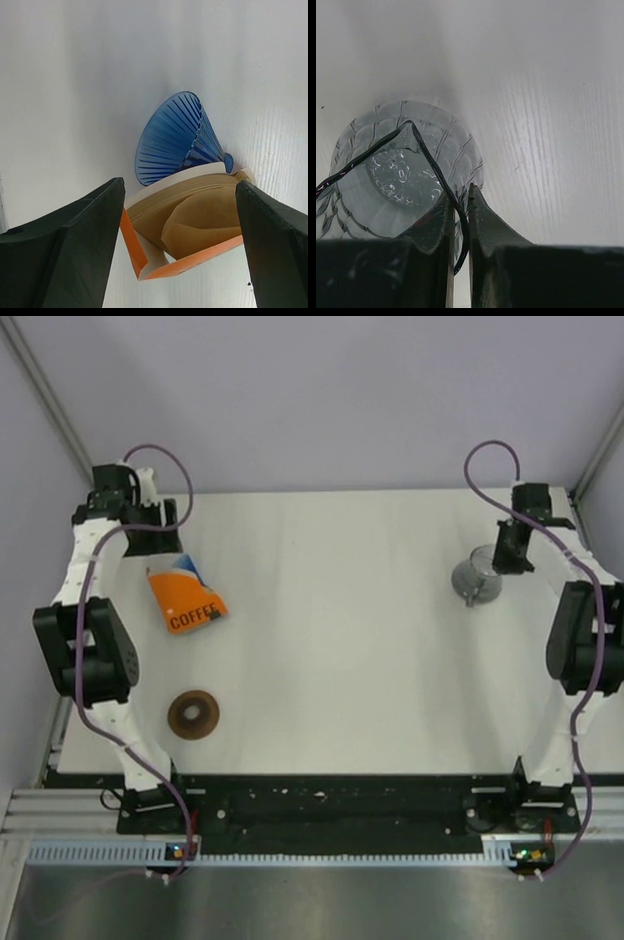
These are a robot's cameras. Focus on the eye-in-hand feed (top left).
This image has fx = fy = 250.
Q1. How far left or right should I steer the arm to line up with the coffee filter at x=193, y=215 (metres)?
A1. right by 0.013 m

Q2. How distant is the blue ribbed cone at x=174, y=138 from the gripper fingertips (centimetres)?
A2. 12.4 cm

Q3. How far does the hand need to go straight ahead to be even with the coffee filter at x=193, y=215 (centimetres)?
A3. 1.5 cm

